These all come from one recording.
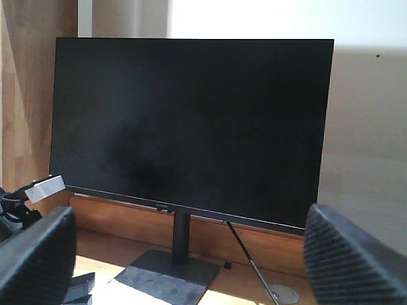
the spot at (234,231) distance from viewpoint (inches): 30.0
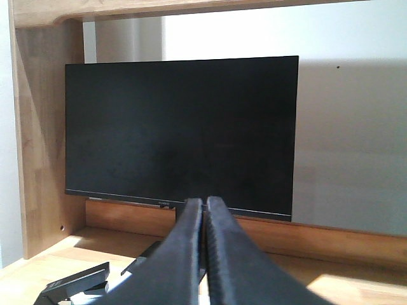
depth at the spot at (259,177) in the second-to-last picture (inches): 25.4
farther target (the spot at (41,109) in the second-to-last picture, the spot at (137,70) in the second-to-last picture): spot at (41,109) in the second-to-last picture
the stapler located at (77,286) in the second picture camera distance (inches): 22.4
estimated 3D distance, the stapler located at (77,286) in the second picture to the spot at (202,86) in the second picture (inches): 17.9
